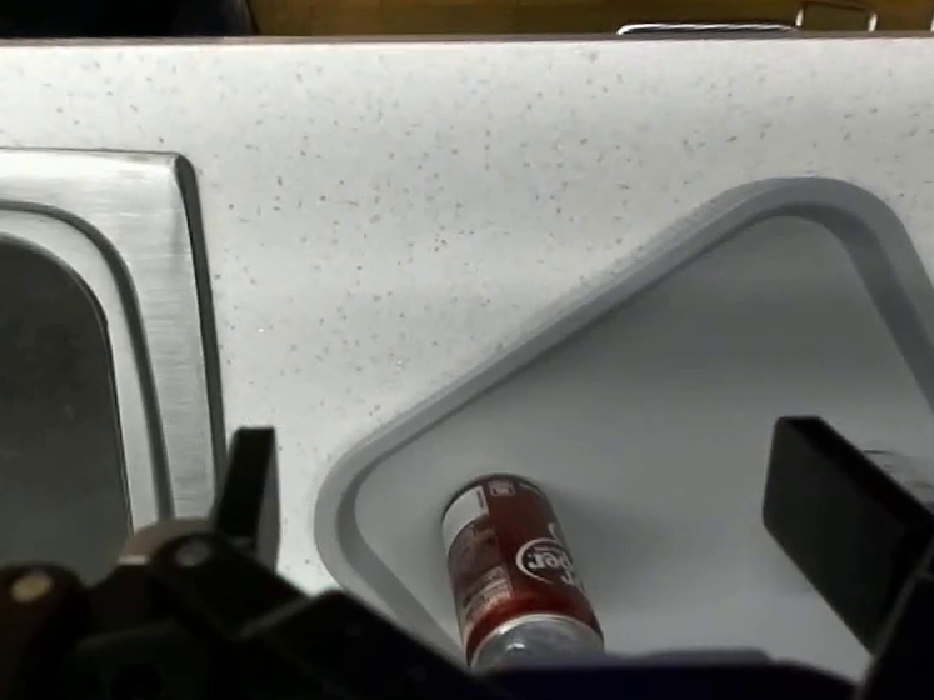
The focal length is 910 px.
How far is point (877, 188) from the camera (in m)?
0.403
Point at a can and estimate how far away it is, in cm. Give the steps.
Location: (524, 611)
Endpoints: (452, 585), (572, 559)
Size in the image = √((572 - 452)² + (585 - 559)²) = 123 px
Actual size ≈ 5.3 cm
Depth = focal length × actual size / size in the image = 910 × 5.3 / 123 = 39.2 cm
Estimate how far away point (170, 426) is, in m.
0.438
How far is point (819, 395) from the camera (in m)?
0.441
